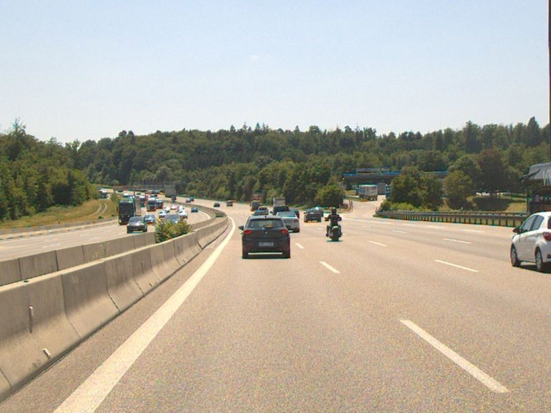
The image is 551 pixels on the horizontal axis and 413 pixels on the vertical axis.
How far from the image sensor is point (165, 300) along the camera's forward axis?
20286 millimetres

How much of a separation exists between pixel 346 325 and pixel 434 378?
5.11 m

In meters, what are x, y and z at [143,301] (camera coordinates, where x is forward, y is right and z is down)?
(19.09, -2.45, 1.68)

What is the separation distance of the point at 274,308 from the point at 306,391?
859 cm

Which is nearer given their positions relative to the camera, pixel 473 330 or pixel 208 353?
pixel 208 353

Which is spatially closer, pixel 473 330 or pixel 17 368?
pixel 17 368

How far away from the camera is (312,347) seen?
12.7 meters

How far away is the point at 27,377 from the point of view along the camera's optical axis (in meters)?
9.36

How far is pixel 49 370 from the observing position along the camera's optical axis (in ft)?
33.4

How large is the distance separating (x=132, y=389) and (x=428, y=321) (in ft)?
23.2

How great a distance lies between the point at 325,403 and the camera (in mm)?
8835

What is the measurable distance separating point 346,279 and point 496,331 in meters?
12.3

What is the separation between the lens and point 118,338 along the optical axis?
13733 millimetres

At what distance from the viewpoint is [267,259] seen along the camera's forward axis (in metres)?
34.1

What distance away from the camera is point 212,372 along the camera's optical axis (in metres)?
10.7

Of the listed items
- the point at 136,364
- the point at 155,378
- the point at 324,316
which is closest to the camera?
the point at 155,378

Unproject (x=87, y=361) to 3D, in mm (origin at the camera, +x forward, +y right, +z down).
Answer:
(11504, -2106, 1659)

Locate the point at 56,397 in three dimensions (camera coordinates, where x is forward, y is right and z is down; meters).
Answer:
(9.15, -1.95, 1.62)

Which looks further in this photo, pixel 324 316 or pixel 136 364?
pixel 324 316

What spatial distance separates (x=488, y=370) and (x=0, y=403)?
5.12 meters

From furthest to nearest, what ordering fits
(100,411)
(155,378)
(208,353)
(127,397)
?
(208,353) > (155,378) > (127,397) > (100,411)

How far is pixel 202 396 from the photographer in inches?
366

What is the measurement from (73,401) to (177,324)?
22.1 ft
